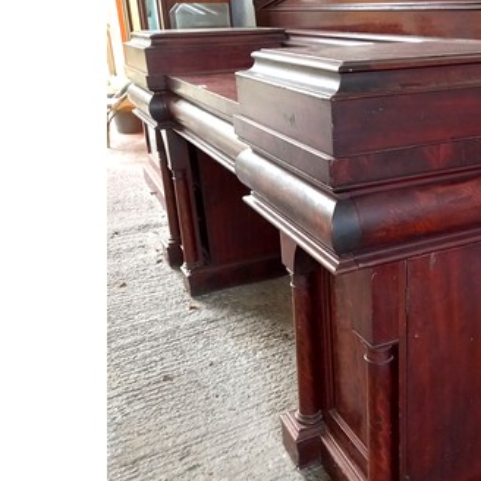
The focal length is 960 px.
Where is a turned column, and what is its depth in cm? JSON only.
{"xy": [307, 357], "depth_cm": 227.2}
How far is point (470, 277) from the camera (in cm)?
189.6
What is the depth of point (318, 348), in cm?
228.6
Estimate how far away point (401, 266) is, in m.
1.808
